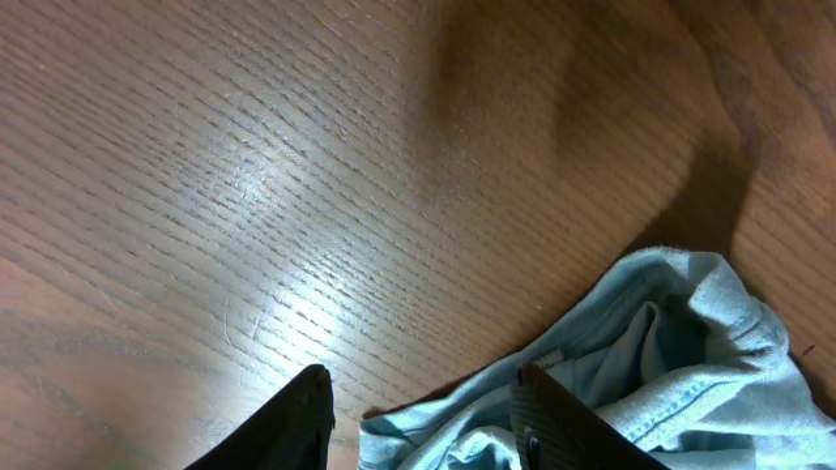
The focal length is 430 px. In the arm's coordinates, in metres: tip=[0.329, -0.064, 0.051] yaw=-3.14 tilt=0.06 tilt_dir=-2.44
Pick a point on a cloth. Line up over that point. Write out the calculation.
Cloth: pixel (666, 350)
Spot straight below the gripper: (412, 259)
Offset right in the image ≈ 0.092 m
Offset up in the image ≈ -0.029 m
Image right, in the arm's axes = (cos(yaw), sin(yaw)) = (cos(-3.14), sin(-3.14)) = (-1.000, -0.002)
Image up, in the arm's axes = (-sin(yaw), cos(yaw)) = (0.002, -1.000)
Move = offset right × image right + offset up × image up = 0.092 × (-1.000, -0.002) + (-0.029) × (0.002, -1.000) = (-0.092, 0.029) m
Goal = tip + move = (0.329, -0.064) + (-0.092, 0.029) = (0.237, -0.035) m
Length of the move = √((-0.092)² + 0.029²) = 0.096 m
Already lined up (within 0.02 m)? 0.096 ≥ 0.02, so no
